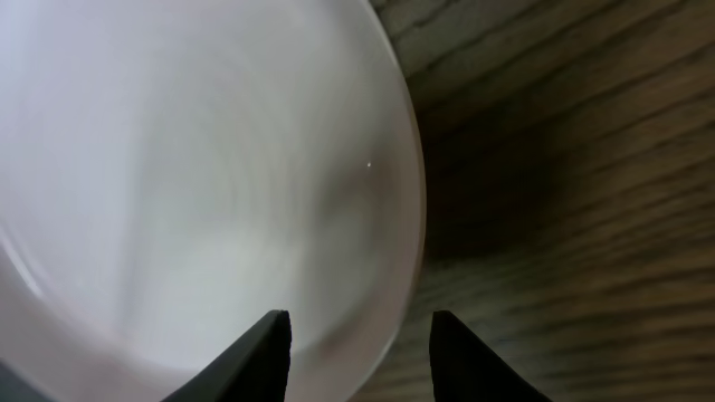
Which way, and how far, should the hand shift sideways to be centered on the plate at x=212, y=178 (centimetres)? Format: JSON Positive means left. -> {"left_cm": 5.0}
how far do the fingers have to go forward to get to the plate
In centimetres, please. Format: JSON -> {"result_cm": 4.7}
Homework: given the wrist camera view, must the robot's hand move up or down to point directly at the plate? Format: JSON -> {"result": "up"}
